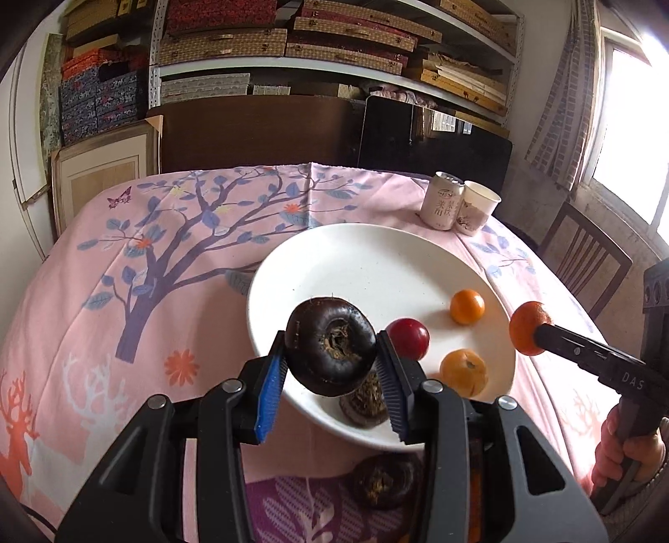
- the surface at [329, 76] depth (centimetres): 95
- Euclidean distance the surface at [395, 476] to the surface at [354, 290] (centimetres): 18
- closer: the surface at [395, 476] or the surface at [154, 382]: surface at [395, 476]
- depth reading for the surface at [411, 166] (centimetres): 110
